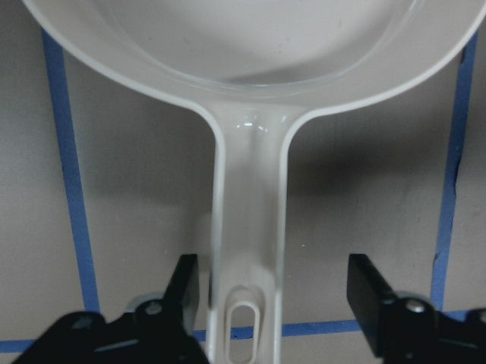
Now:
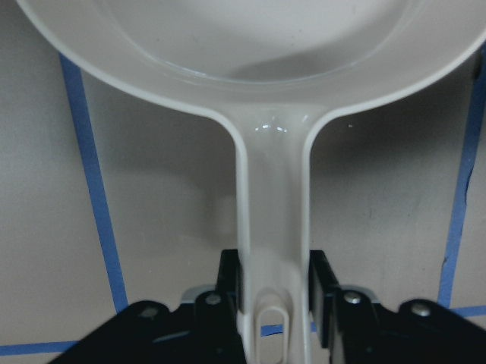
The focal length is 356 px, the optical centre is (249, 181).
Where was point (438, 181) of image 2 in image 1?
[426, 170]
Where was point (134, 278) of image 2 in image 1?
[105, 270]
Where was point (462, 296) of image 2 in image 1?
[455, 298]
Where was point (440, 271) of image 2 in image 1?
[432, 268]
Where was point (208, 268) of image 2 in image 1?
hidden
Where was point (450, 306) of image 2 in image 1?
[443, 309]
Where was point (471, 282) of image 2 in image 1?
[464, 282]
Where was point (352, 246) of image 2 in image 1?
[339, 239]
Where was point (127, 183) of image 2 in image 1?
[102, 163]
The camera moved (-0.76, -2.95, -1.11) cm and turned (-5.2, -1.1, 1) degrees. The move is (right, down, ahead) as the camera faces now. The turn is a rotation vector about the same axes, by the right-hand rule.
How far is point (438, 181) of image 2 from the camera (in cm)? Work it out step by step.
In image 1: (426, 170)
Lens distortion: small
Corrected for the turn = (426, 170) rotated by (5.2, 1.1, -1) degrees = (435, 134)
Disparity in y = 134 − 181 = -47 px
Pixels from centre = 134 − 181 = -47 px
Depth = (focal length × move down − pixels from centre × move ahead) / disparity = (356 × (-2.95) − (-47) × (-1.11)) / (-47) = (-1050.2 − 52.17) / (-47) = -1102.37 / (-47) = 23.5 cm
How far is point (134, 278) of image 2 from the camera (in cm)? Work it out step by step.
In image 1: (105, 270)
Lens distortion: small
Corrected for the turn = (105, 270) rotated by (5.2, 1.1, -1) degrees = (117, 238)
Disparity in y = 238 − 278 = -40 px
Pixels from centre = 238 − 181 = 57 px
Depth = (focal length × move down − pixels from centre × move ahead) / disparity = (356 × (-2.95) − 57 × (-1.11)) / (-40) = (-1050.2 − (-63.27)) / (-40) = -986.93 / (-40) = 24.7 cm
